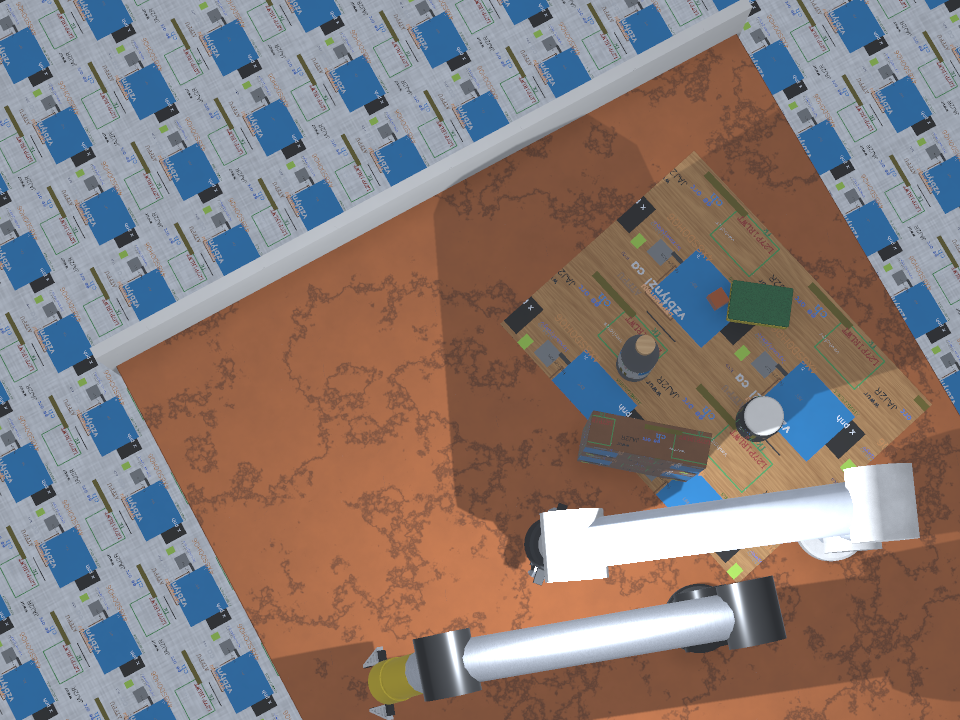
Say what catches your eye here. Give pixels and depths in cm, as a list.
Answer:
- bottle (637, 358): 303.9 cm
- jar (759, 419): 309.6 cm

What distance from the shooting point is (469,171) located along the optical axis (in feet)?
10.567

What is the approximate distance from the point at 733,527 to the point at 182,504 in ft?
5.565

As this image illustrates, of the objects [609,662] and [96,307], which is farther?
[96,307]

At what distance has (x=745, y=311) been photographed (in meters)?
3.197

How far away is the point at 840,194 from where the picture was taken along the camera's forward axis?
4069mm

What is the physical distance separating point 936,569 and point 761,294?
0.537 metres

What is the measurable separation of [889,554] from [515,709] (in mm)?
668

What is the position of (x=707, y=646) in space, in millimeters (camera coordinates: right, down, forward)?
(355, 447, 2994)

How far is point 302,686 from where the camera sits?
10.312ft

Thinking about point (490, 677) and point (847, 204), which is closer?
point (490, 677)

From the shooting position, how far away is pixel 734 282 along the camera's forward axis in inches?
126.12

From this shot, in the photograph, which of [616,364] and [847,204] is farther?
[847,204]

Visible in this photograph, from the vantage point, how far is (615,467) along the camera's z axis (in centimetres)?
316.9

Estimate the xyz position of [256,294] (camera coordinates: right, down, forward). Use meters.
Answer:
(-0.376, -0.110, 3.231)

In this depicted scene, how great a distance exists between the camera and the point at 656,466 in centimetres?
301.8

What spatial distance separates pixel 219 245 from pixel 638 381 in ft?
3.955

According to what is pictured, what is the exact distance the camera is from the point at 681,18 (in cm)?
412.1
